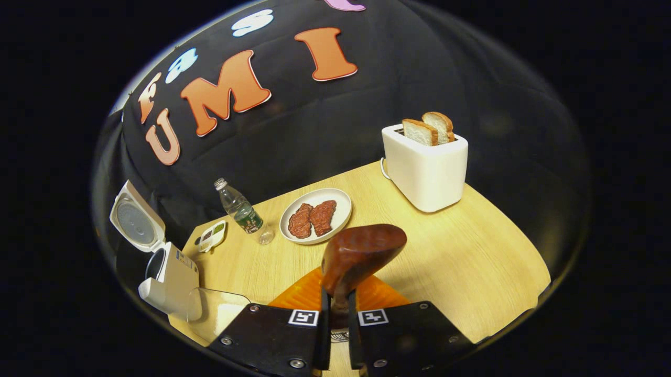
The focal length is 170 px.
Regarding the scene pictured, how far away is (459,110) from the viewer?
48.8cm

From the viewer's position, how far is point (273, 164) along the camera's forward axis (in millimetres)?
625

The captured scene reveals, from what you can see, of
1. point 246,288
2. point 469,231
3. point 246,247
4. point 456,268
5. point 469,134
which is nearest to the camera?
point 456,268

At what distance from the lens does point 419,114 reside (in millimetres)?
527

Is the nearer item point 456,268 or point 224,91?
point 456,268

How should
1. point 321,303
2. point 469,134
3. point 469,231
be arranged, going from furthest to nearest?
1. point 469,134
2. point 469,231
3. point 321,303

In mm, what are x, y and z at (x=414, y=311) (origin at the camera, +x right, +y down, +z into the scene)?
(40, 69, 59)

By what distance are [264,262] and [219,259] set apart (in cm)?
20.0

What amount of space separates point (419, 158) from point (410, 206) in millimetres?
151

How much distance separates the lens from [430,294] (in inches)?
6.78

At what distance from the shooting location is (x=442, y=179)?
0.791 ft

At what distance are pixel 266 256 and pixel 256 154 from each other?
44.2cm

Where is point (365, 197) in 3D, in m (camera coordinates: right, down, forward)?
(0.072, 0.016, 0.429)

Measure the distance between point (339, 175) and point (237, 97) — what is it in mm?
505

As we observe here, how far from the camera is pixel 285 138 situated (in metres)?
0.566

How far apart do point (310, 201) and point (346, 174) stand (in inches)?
7.22

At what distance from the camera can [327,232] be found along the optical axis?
13.77 inches

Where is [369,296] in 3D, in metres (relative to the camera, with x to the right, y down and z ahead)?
(0.020, 0.074, 0.086)

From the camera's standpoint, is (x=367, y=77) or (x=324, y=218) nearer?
(x=324, y=218)

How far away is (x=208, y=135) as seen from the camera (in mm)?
497

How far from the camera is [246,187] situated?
68.1 centimetres

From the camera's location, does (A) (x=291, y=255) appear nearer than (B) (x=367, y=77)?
Yes

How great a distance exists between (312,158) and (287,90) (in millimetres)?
304
